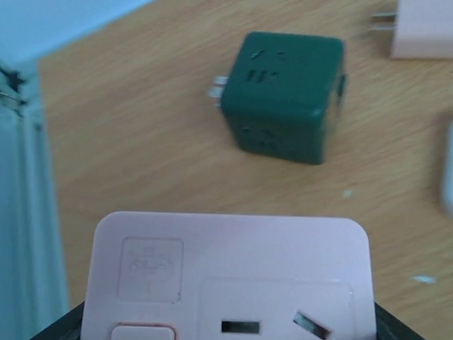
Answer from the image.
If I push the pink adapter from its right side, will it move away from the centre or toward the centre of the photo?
toward the centre

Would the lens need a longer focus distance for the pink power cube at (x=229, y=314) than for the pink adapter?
no

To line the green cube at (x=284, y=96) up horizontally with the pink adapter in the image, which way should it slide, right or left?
right

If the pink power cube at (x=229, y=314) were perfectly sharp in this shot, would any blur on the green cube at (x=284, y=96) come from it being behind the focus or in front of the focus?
behind the focus

